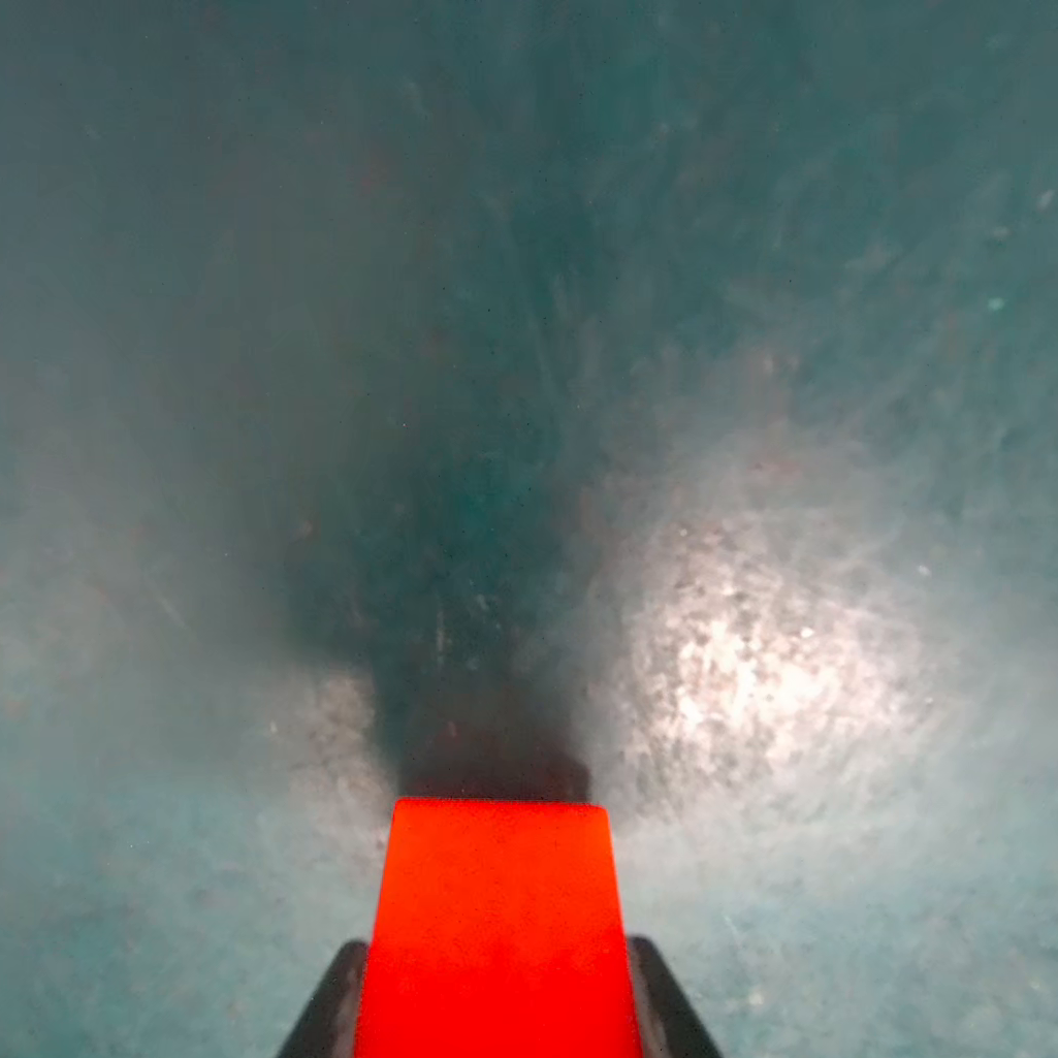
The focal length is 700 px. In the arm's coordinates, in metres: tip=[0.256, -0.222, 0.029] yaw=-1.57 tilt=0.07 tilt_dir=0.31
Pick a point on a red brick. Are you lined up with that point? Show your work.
Red brick: at (494, 879)
Spot straight below the gripper: (496, 997)
Offset right in the picture ≈ 0.000 m
Offset up in the picture ≈ 0.016 m
Picture right, in the arm's axes = (cos(yaw), sin(yaw)) = (cos(-1.57), sin(-1.57)) = (0.001, -1.000)
Picture up, in the arm's axes = (-sin(yaw), cos(yaw)) = (1.000, 0.001)
Move = offset right * picture right + offset up * picture up = 0.000 * (0.001, -1.000) + 0.016 * (1.000, 0.001) = (0.016, 0.000) m
Goal = tip + move = (0.256, -0.222) + (0.016, 0.000) = (0.272, -0.222) m
Distance to move = sqrt(0.016^2 + 0.000^2) = 0.016 m
Lined up (within 0.02 m)? 0.016 < 0.02, so yes
